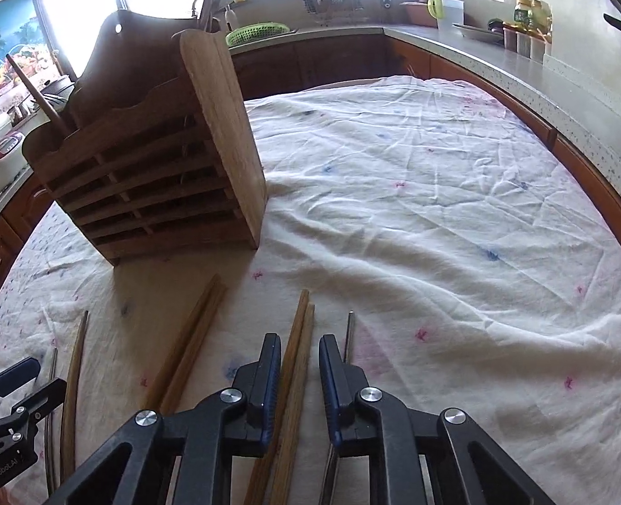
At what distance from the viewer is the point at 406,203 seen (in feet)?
0.582

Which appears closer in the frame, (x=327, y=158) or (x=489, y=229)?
(x=489, y=229)

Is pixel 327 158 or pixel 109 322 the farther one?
pixel 327 158

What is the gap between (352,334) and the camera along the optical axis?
0.415 ft

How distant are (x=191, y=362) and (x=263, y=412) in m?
0.080

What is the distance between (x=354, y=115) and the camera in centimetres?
27.9

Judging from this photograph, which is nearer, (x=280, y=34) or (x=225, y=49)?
(x=225, y=49)

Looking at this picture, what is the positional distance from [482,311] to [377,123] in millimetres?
214

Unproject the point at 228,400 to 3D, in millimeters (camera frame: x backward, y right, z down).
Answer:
(-68, -23, 41)

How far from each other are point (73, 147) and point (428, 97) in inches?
14.52

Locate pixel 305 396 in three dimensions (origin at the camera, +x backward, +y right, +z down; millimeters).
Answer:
(-110, -2, 62)

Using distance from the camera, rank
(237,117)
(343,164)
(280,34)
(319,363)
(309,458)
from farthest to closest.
(280,34) → (343,164) → (237,117) → (319,363) → (309,458)

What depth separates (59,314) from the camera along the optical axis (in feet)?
0.535

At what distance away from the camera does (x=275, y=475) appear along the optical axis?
0.281ft

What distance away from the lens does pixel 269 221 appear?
0.613 feet

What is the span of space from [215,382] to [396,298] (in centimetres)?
9.9

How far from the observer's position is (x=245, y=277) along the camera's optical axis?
0.159 meters

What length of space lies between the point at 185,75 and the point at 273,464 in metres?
0.167

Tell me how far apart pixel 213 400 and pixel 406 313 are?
0.096m

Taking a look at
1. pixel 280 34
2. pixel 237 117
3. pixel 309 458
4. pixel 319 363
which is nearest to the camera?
pixel 309 458

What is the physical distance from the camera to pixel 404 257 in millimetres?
149

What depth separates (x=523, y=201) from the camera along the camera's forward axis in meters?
0.164

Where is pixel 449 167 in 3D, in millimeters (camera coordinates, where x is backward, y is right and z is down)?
(-198, 112, -69)
